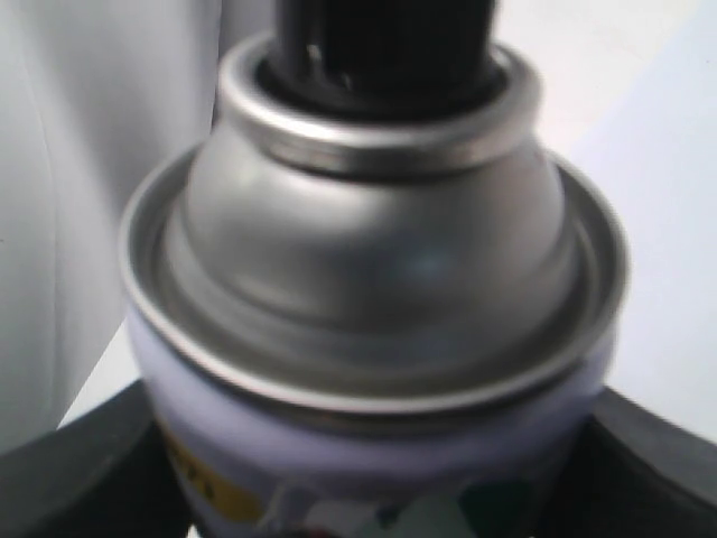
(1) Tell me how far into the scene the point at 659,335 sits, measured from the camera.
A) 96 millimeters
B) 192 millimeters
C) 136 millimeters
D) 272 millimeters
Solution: B
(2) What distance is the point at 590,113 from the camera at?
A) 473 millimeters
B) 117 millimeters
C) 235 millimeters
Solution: C
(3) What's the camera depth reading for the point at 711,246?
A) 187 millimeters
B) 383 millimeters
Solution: A
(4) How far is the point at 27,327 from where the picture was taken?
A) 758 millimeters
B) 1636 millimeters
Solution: A
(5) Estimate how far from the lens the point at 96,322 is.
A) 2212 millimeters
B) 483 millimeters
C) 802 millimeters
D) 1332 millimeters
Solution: C
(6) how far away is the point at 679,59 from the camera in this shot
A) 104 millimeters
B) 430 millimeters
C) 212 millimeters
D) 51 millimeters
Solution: C
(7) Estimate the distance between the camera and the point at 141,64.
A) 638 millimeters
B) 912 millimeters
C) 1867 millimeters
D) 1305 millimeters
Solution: A
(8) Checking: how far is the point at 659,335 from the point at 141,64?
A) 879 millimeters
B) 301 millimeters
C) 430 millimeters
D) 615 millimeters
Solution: D
